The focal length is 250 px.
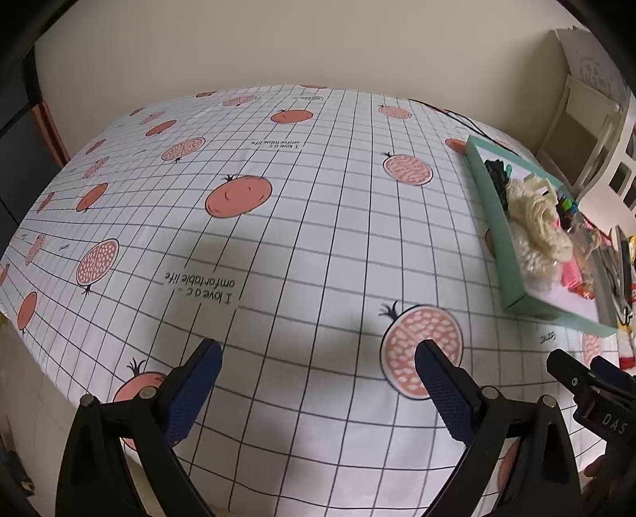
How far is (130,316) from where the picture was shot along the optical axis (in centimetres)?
16.1

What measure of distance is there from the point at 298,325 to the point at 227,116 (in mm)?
405

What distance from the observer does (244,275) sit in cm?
18.4

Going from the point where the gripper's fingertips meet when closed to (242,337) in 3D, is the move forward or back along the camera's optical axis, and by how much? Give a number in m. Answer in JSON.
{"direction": "forward", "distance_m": 0.028}

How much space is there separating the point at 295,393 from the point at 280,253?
0.354ft

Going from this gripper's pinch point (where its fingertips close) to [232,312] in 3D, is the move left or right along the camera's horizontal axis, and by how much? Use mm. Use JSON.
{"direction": "left", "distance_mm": 61}

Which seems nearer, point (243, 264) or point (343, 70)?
point (243, 264)

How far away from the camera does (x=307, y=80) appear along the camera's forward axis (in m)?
0.468

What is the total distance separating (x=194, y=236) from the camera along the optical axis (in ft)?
0.674

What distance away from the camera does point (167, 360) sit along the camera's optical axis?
0.146 metres

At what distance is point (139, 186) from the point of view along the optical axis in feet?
0.831

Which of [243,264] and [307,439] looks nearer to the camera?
[307,439]

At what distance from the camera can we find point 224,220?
21.5 centimetres

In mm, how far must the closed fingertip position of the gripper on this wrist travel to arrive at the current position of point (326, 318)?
38

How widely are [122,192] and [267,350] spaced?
0.309 m

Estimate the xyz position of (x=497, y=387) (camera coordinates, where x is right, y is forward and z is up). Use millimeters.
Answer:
(140, 136, -88)

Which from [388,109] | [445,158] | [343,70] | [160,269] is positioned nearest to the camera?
[160,269]

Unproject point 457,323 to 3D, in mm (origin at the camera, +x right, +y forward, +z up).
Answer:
(109, 165, -39)

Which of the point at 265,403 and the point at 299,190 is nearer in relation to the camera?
the point at 265,403

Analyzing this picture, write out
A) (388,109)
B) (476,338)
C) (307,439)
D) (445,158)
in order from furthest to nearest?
1. (388,109)
2. (445,158)
3. (476,338)
4. (307,439)

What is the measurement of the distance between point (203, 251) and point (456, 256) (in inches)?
8.93

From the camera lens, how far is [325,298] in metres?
0.175

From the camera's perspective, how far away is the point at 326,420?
132mm

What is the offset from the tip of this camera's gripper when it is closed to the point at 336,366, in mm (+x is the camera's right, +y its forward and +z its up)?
(13, 20, -25)

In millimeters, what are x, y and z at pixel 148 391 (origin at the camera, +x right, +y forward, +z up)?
(-60, 64, -42)

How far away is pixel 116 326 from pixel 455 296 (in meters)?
0.290

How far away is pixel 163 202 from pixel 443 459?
0.356m
